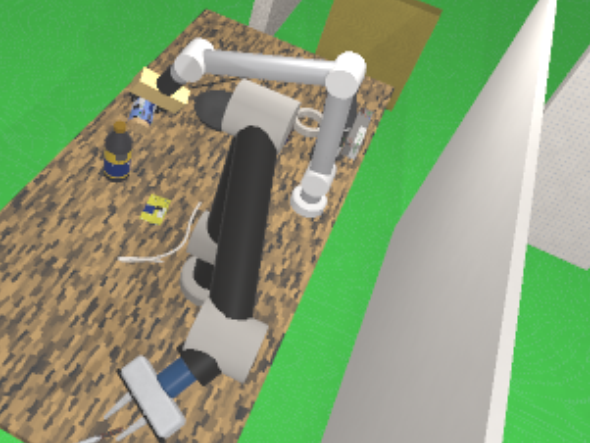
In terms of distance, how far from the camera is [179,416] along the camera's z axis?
0.91 metres

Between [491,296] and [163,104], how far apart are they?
90.4 cm

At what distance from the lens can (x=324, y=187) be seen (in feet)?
4.92

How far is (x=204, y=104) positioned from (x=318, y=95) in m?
0.39

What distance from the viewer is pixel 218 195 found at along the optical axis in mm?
1143

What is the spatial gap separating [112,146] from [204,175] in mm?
276

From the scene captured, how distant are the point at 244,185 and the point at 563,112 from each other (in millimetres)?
1611

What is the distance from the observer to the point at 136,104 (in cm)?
150.7

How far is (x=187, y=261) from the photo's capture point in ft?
4.45

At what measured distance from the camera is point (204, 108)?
173.0cm

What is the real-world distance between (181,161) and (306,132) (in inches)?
15.57

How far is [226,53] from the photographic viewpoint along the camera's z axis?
4.323ft

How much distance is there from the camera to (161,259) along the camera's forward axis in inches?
54.32

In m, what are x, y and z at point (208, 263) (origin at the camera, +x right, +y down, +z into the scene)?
(-0.184, 0.086, 1.255)

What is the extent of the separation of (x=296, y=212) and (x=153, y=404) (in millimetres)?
759

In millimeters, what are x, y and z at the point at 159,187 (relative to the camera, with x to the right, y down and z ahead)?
(-349, -89, 1513)

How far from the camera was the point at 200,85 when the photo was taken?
179.9 cm

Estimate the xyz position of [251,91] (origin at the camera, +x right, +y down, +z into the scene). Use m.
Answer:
(-0.075, -0.219, 1.003)
